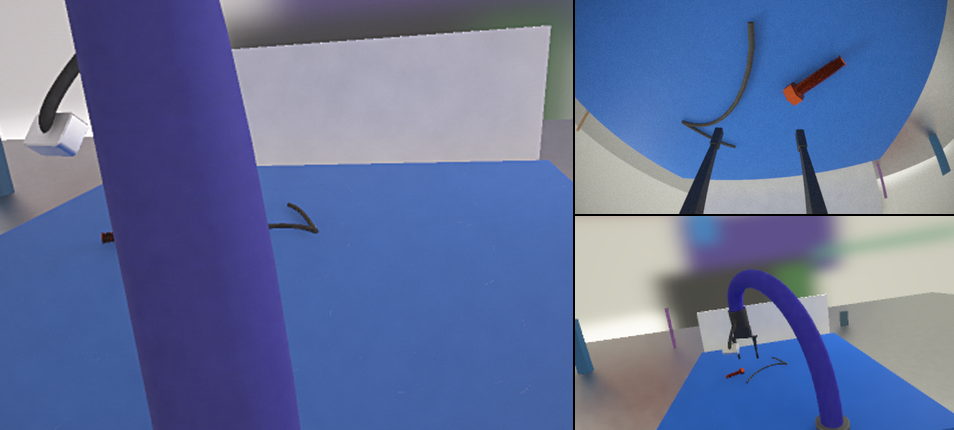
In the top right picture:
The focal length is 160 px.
**Question:** What's the distance from my viewpoint to the spot at pixel (883, 61) in millimeters? Format: JSON
**Answer:** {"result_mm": 167}

**Question:** Estimate the real-world distance between the spot at pixel (841, 17) and the bolt seen at (812, 81). Report lengths in millimeters. Format: JSON
**Answer:** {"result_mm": 81}

**Question:** Judging from the image, how far is the spot at pixel (883, 61) from the spot at pixel (888, 99) in millimeters? Format: JSON
**Answer:** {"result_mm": 93}

**Question:** Compute the depth of the bolt seen at (812, 81) in camera coordinates. Report lengths in millimeters. Format: JSON
**Answer:** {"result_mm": 179}

**Question:** Depth to the spot at pixel (888, 99), please. Report lengths in millimeters. Format: JSON
**Answer:** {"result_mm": 220}

